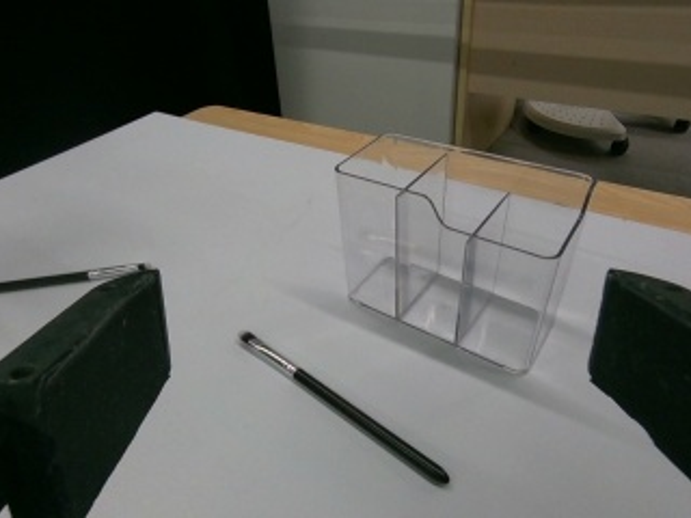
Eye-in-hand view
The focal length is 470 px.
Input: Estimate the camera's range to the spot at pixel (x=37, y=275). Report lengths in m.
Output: 0.377
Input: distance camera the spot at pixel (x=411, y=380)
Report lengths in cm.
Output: 27.1
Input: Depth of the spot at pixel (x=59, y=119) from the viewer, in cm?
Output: 131.4
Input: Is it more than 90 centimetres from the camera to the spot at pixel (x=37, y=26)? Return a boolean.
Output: true
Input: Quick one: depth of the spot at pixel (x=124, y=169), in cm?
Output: 52.7
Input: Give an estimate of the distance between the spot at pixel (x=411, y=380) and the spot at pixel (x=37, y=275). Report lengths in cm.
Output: 31.4
